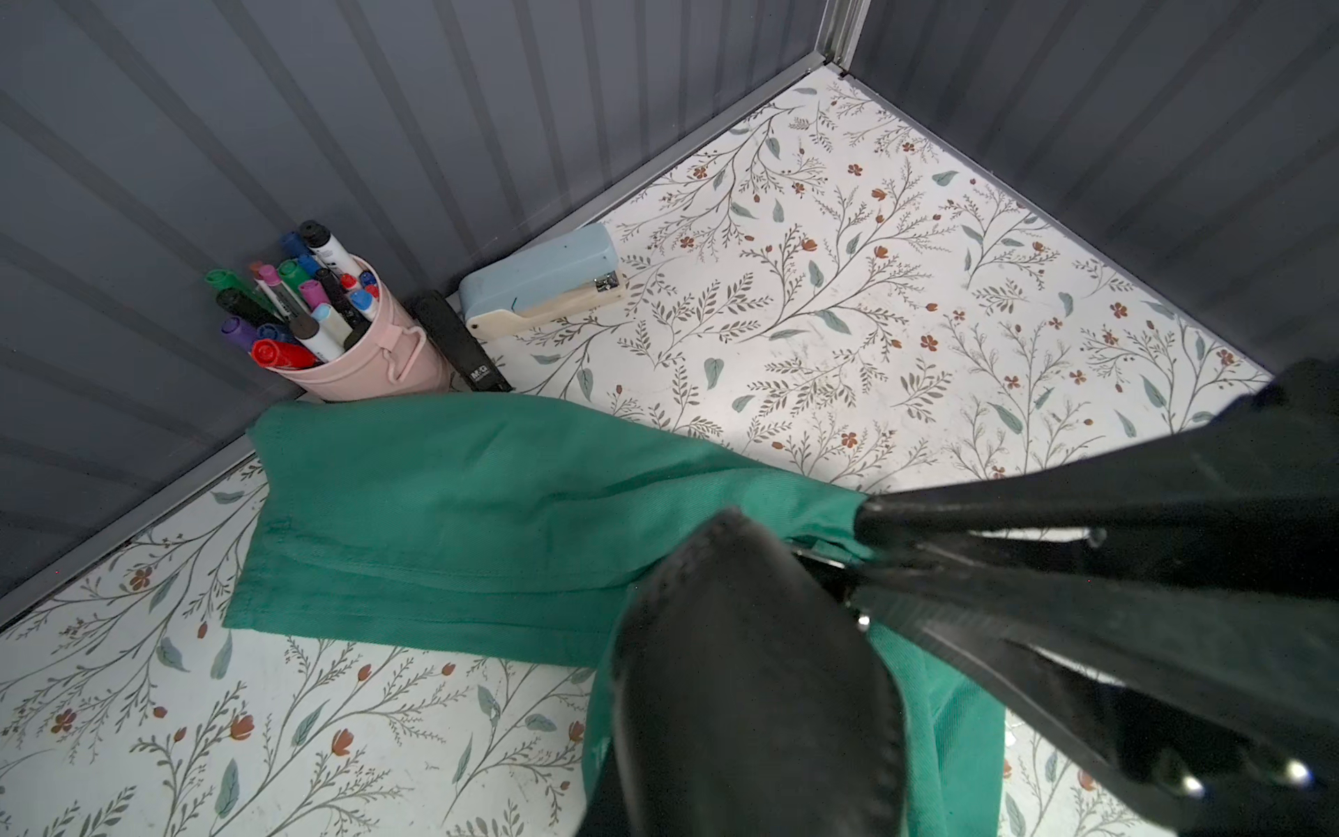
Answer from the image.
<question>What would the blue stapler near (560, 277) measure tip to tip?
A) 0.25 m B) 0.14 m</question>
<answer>B) 0.14 m</answer>
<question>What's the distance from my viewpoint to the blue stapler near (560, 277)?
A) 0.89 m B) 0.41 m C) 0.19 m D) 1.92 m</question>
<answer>B) 0.41 m</answer>
